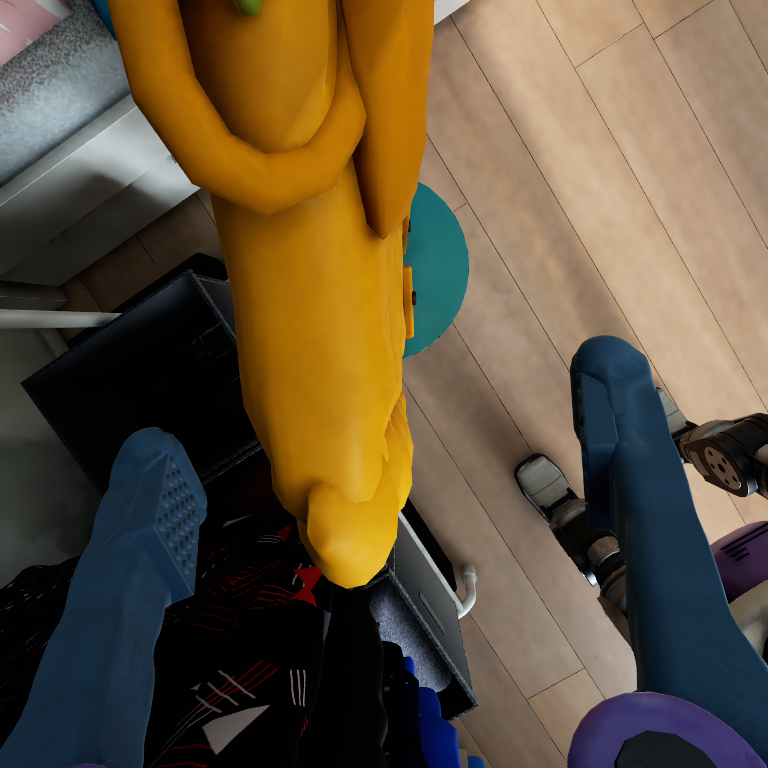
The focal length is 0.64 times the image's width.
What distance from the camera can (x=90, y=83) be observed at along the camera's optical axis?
0.755 meters

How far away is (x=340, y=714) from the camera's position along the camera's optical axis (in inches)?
17.08

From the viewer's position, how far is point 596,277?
4.208ft

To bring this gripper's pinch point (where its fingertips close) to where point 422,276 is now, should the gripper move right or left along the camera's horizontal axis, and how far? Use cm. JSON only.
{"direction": "right", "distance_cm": 6.7}

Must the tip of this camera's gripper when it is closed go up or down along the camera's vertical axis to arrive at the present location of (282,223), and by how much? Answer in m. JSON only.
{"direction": "up", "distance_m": 0.065}

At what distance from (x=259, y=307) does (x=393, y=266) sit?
0.378 ft

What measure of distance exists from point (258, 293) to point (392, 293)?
10.6cm

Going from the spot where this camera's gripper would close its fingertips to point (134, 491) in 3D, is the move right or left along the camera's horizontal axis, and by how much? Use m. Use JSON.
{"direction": "left", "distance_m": 0.054}

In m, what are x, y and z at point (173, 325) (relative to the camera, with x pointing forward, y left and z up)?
(1.069, 0.447, 0.124)

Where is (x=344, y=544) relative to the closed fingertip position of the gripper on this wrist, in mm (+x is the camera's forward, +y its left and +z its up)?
(100, 16, -63)

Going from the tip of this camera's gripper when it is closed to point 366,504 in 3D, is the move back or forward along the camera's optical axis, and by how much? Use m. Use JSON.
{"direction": "forward", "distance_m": 0.111}

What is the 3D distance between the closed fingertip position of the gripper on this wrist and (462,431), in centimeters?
122.9

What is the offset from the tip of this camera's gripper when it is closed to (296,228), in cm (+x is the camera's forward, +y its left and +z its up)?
(3.5, 2.7, 6.4)

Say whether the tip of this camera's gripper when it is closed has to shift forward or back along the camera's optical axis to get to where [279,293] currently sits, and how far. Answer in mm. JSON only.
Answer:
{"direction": "forward", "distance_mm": 47}

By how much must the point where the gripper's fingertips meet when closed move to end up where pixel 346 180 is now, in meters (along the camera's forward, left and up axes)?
(0.033, 0.010, 0.080)

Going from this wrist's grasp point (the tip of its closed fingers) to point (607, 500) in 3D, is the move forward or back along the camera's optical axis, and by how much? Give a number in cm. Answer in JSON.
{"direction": "back", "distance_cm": 3.8}

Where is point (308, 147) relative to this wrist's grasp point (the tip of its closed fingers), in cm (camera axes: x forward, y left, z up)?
(1.1, 2.0, 8.1)

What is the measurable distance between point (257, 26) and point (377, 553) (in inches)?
8.85

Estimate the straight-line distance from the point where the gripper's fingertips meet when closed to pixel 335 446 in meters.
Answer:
0.085

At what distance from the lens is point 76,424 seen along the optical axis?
908mm
